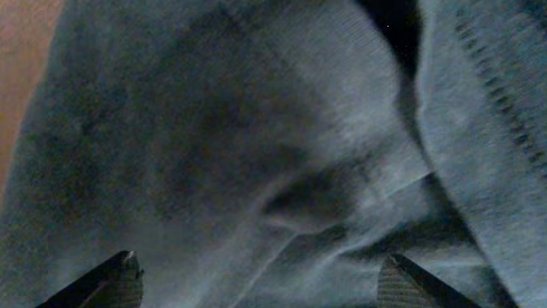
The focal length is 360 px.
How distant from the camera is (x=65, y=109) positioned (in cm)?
11.5

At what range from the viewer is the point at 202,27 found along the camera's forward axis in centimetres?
10.2

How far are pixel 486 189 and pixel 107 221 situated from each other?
124 millimetres

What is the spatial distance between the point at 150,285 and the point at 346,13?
0.385 feet

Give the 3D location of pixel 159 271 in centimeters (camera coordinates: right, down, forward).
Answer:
(-4.3, 4.4, 13.5)

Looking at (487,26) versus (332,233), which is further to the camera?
(332,233)

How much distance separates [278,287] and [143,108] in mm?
79

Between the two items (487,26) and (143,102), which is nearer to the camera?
(487,26)

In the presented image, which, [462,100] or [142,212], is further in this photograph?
[142,212]

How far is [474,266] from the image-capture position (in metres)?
0.12

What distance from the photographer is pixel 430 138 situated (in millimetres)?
103

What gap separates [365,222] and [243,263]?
0.04 m

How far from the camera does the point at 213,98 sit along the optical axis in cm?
11.0

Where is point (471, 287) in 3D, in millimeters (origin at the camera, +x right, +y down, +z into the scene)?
(63, 42, 119)

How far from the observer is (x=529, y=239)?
0.344 ft

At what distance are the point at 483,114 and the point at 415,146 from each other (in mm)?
19

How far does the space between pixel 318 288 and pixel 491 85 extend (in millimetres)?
85

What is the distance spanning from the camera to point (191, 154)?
11.8cm

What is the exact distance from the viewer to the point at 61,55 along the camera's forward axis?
0.11 m

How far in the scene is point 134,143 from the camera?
0.395 ft

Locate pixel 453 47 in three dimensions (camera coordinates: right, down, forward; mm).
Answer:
(46, -27, 93)
